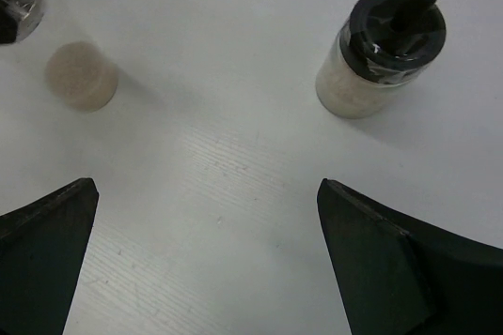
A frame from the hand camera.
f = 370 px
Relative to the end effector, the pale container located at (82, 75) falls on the left.
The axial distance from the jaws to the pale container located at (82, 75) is 16 cm.
